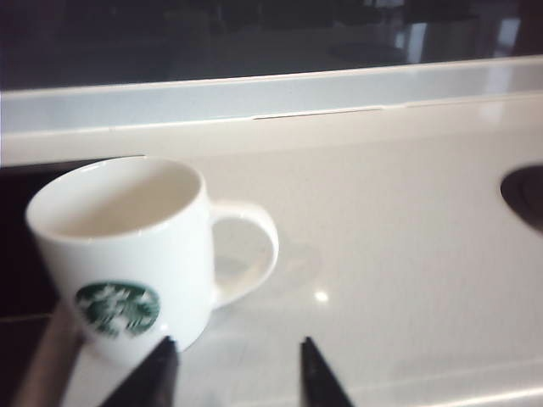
the mug at x=128, y=255 offset left or right of the jaws	Left 5.6 cm.
the mug at x=128, y=255 ahead of fingertips along the tool axis	6.7 cm.
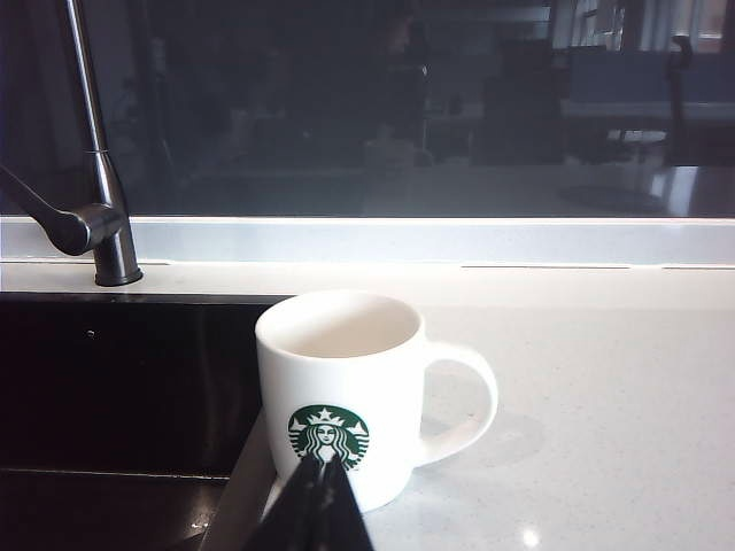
the white ceramic cylindrical mug at x=346, y=392 ahead of fingertips along the tool axis	10.6 cm.
